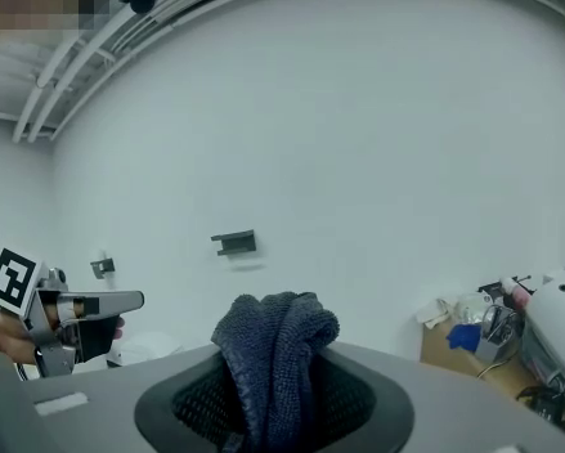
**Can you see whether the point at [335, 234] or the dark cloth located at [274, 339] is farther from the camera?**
the point at [335, 234]

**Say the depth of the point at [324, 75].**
75.1 cm

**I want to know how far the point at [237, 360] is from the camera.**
7.1 cm

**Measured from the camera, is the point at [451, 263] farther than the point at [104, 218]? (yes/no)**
no

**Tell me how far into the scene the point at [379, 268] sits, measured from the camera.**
75.6 cm

